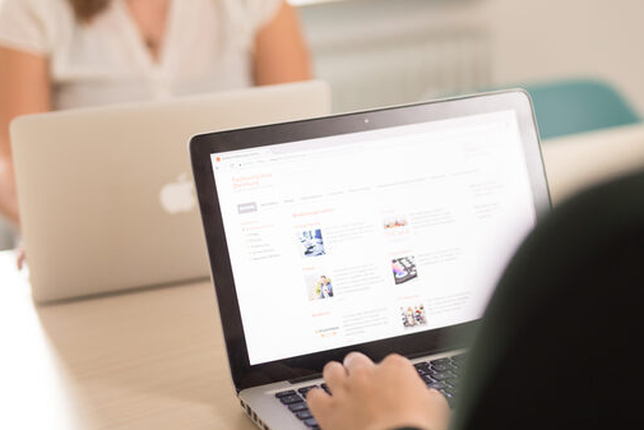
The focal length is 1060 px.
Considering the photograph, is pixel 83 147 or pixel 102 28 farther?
pixel 102 28

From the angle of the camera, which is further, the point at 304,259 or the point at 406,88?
the point at 406,88

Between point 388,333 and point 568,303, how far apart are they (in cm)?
59

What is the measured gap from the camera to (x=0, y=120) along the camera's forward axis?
192 centimetres

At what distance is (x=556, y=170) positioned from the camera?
4.97ft

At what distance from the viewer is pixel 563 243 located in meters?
0.41

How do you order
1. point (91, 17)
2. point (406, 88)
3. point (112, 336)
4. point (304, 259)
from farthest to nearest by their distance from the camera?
point (406, 88), point (91, 17), point (112, 336), point (304, 259)

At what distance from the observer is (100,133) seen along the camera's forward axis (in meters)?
1.24

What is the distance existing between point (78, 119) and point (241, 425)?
0.49 metres

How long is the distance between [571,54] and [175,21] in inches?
61.0

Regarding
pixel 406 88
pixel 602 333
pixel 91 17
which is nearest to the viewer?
pixel 602 333

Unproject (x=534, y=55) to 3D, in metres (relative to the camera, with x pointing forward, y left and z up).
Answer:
(3.19, -0.64, 0.48)

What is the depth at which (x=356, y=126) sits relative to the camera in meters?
1.03

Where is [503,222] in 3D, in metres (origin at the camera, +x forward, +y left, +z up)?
(1.05, -0.18, -0.01)

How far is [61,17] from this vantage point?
2.02 m

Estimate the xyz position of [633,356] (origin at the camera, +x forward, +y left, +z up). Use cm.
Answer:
(40, -12, -5)

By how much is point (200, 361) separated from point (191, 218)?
0.26 metres

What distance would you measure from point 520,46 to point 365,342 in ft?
7.70

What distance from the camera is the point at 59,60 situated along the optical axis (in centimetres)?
200

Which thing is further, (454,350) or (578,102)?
(578,102)

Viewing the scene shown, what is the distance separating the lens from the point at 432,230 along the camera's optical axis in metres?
1.03

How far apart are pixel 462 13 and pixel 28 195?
2107mm

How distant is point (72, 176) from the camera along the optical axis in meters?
1.24
